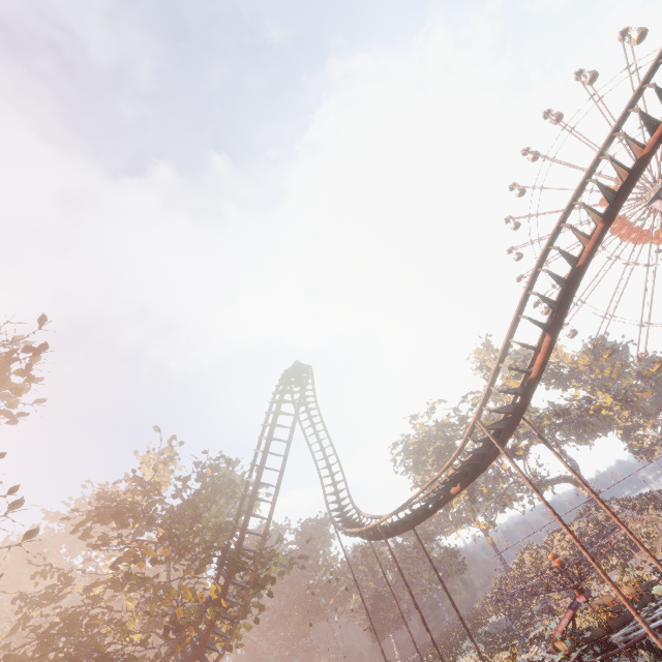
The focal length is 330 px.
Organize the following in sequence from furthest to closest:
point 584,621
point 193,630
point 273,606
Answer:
point 273,606 → point 584,621 → point 193,630

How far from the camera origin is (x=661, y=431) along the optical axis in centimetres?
6744

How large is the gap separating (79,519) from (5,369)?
196 ft

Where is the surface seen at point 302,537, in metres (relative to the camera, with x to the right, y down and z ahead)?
(-6.42, 46.60, 74.75)

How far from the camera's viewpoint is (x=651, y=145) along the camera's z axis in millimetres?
11766

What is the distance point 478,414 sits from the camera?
13.3 m

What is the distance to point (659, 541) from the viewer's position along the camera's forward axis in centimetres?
3625

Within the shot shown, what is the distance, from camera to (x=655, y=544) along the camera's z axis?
1432 inches

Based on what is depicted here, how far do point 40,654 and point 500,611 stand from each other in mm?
50098

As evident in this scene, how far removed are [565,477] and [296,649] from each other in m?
68.2

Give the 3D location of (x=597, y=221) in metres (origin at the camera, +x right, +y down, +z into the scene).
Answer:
(10.08, -4.13, 12.53)

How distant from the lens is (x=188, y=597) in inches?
695

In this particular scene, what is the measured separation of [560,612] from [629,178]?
1512 inches

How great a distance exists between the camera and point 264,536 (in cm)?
1959

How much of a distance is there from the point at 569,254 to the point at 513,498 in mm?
58188

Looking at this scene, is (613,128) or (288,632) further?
(288,632)

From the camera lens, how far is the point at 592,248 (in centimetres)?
1207

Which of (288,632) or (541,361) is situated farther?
(288,632)

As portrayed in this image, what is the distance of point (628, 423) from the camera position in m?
65.0

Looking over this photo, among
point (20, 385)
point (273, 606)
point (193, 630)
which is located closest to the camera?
point (20, 385)

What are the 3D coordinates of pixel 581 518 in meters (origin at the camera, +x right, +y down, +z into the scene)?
(34.10, 25.52, 45.00)

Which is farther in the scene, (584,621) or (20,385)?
(584,621)

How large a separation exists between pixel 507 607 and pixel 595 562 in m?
45.4
